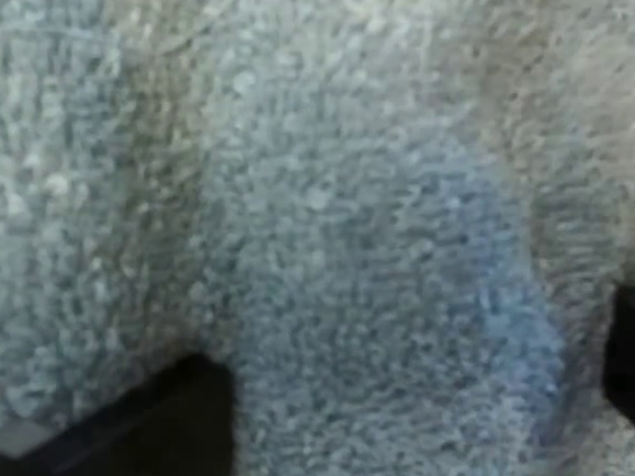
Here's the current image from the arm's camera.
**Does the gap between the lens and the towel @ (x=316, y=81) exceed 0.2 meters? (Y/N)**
N.

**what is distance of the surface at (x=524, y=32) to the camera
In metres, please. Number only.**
0.138

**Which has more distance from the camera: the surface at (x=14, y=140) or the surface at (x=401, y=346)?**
surface at (x=401, y=346)

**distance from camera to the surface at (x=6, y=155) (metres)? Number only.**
0.119

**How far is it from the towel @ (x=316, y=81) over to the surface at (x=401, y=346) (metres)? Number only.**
0.051

